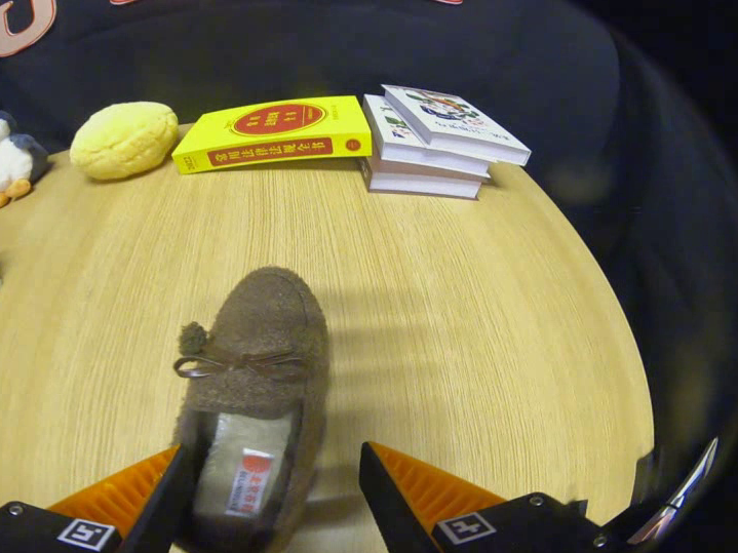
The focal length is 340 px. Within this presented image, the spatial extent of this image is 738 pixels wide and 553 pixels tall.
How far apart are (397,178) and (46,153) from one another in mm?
651

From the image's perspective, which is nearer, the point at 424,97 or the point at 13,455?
the point at 13,455

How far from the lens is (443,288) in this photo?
1.033 ft

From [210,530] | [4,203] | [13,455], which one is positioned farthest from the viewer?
[4,203]

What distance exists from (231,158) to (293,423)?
1.269 ft

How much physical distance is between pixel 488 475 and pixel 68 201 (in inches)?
25.17

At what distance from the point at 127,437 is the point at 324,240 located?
0.274 m

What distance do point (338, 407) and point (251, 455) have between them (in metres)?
0.106

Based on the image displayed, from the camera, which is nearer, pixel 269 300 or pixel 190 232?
pixel 269 300

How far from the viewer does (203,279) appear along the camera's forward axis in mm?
285

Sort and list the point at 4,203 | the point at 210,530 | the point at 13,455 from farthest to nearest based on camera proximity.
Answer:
the point at 4,203 → the point at 13,455 → the point at 210,530

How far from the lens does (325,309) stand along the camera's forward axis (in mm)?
278

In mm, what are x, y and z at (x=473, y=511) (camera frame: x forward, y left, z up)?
(80, -41, -82)

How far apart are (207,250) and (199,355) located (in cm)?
17.9

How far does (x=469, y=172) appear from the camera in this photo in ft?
1.350

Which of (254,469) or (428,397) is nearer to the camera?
(254,469)

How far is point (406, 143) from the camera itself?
1.255 ft

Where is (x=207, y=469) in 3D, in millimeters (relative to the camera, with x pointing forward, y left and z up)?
(113, 66, -98)

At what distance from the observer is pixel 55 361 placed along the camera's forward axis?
0.197 meters

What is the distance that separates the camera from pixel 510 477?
0.202m

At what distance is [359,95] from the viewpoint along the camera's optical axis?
570 millimetres

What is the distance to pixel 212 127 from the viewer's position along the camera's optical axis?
423mm

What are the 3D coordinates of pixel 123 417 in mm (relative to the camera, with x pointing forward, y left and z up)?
(185, 182, -122)
